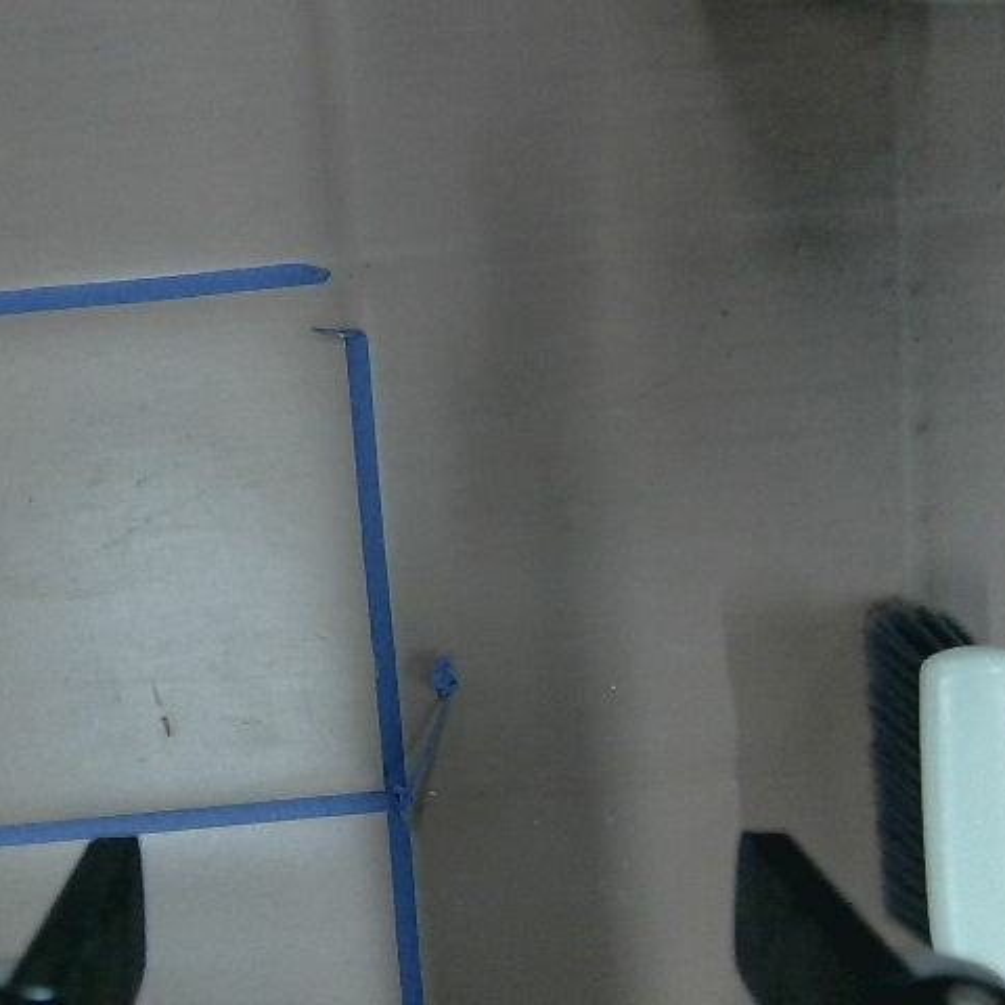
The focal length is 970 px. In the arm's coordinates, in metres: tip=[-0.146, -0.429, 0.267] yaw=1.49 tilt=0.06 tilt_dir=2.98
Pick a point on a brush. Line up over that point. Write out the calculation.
Brush: at (941, 689)
Going straight down, the gripper lands at: (402, 602)
Error right in the picture ≈ 0.211 m
Error up in the picture ≈ -0.030 m
Picture right, in the arm's axes = (cos(yaw), sin(yaw)) = (cos(1.49), sin(1.49)) = (0.081, 0.997)
Picture up, in the arm's axes = (-sin(yaw), cos(yaw)) = (-0.997, 0.081)
Move = error right × picture right + error up × picture up = 0.211 × (0.081, 0.997) + (-0.030) × (-0.997, 0.081) = (0.047, 0.208) m
Goal = tip + move = (-0.146, -0.429) + (0.047, 0.208) = (-0.099, -0.221) m
Distance to move = √(0.047² + 0.208²) = 0.213 m
Lined up to begin with (within 0.02 m)? 0.213 ≥ 0.02, so no
